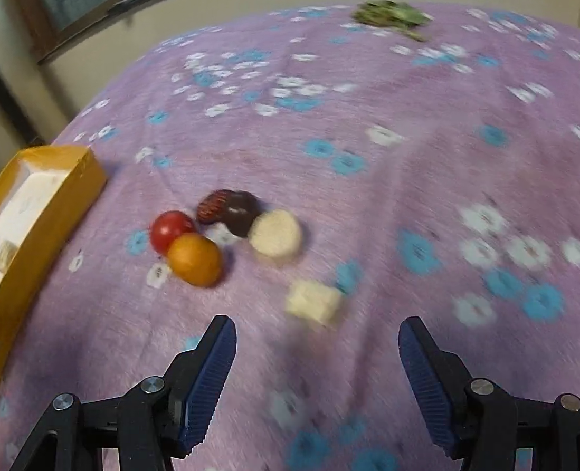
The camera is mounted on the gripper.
1. How far off is the loose pale chunk at (314, 303) from whoever took this picture? No need to be exact.
14 centimeters
2. Depth of pixel (249, 469) from the viewer? No need to be exact.
12 centimeters
3. For this image, determine the depth of pixel (299, 31). No need to be exact.
41 centimeters
4. How much farther away does pixel (195, 8) sit than pixel (252, 56)? No need to be exact.
67 centimeters
5. I'd like the distance from the camera to pixel (483, 282). No need to be exact.
14 centimeters
6. Estimate the distance from the camera to pixel (326, 295). No need to be exact.
14 centimeters
7. Could you tell me how far apart pixel (249, 469) and pixel (299, 31) really are? No need to be exact.
50 centimeters
8. How far is pixel (157, 277) from where the picture was taken? No need to be exact.
20 centimeters
